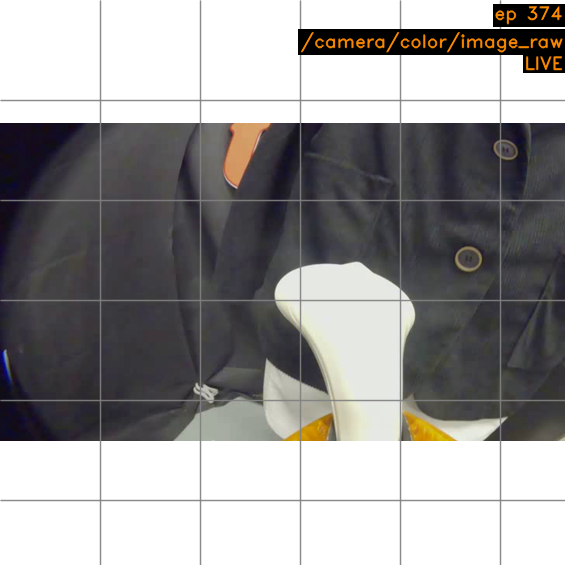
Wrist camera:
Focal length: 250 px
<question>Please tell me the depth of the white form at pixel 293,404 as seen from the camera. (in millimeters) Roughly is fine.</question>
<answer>261 mm.</answer>
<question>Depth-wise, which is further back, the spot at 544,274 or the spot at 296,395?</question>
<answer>The spot at 296,395.</answer>
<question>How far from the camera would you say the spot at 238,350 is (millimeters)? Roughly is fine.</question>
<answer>1126 mm.</answer>
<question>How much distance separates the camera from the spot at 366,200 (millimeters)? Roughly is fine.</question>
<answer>170 mm.</answer>
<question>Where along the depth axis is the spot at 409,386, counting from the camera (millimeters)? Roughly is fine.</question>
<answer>184 mm.</answer>
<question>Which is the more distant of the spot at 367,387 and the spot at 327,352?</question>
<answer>The spot at 327,352.</answer>
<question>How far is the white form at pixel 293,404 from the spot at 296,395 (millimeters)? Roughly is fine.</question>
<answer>20 mm.</answer>
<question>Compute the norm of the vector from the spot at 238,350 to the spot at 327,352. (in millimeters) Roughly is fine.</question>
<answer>1072 mm.</answer>
